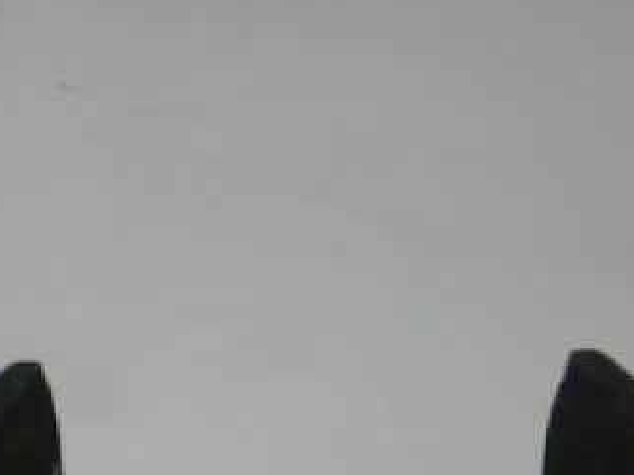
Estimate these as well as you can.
The real-world distance between the spot at pixel x=337, y=111 and the spot at pixel x=415, y=425 is approximately 16.0 centimeters.
The spot at pixel x=189, y=283 sits 38.2 centimeters from the camera.
The camera is separated from the spot at pixel x=415, y=425 by 34.7 centimeters.
Comparing the spot at pixel x=438, y=328 with the spot at pixel x=442, y=102, the nearer to the camera is the spot at pixel x=438, y=328.
The distance from the camera to the spot at pixel x=337, y=111 is 44.2 centimeters.
Comparing the spot at pixel x=12, y=28 and the spot at pixel x=424, y=230, the smaller distance from the camera belongs to the spot at pixel x=424, y=230.
Measured point to point, the spot at pixel x=424, y=230 and the spot at pixel x=438, y=328 are 4.8 centimeters apart.
